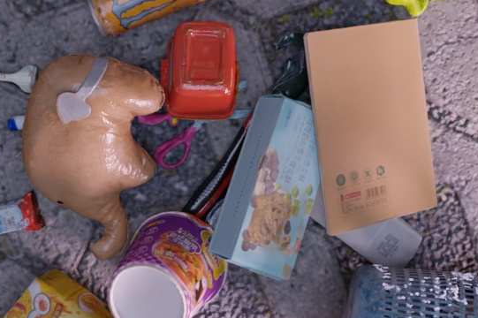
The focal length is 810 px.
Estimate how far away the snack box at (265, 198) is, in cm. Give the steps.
Opposite edges: (302, 102), (246, 269)
Actual size across the view: about 17.9 cm
Size in pixels = sqrt((302 - 246)^2 + (269 - 102)^2) = 176 px
Depth = focal length * actual size / size in pixels = 810 * 17.9 / 176 = 82.4 cm
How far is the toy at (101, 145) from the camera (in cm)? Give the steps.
Opposite edges: (98, 57), (98, 259)
Actual size across the view: about 20.7 cm
Size in pixels = 259 - 57 = 202 px
Depth = focal length * actual size / size in pixels = 810 * 20.7 / 202 = 83.0 cm
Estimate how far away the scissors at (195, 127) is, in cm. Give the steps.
Opposite edges: (138, 122), (247, 84)
Actual size across the view: about 12.4 cm
Size in pixels = sqrt((247 - 138)^2 + (122 - 84)^2) = 115 px
Depth = focal length * actual size / size in pixels = 810 * 12.4 / 115 = 87.3 cm
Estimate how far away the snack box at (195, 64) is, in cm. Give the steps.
Opposite edges: (199, 20), (199, 120)
Actual size across the view: about 10.0 cm
Size in pixels = 120 - 20 = 100 px
Depth = focal length * actual size / size in pixels = 810 * 10.0 / 100 = 81.0 cm
